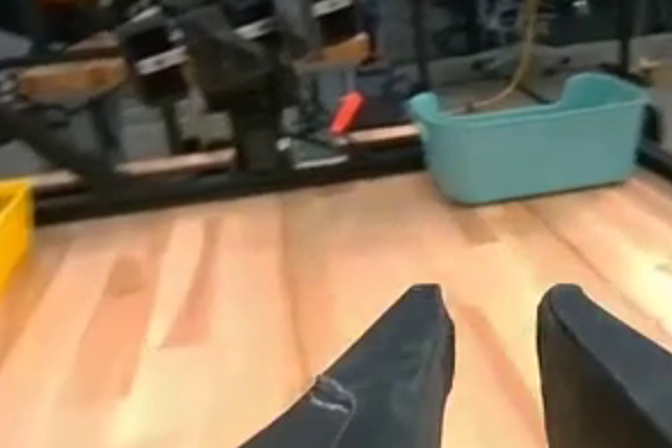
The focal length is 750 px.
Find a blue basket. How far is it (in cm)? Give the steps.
Pixel: (531, 152)
Edge pixels: (426, 151), (640, 126)
Span in pixels = sqrt((640 - 426)**2 + (151 - 126)**2) = 215 px
Real span ~ 19.0 cm
Distance = focal length * real span / span in pixels = 750 * 19.0 / 215 = 66.3 cm
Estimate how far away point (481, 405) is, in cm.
39.4
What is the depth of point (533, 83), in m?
4.26
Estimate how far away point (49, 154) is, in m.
0.69
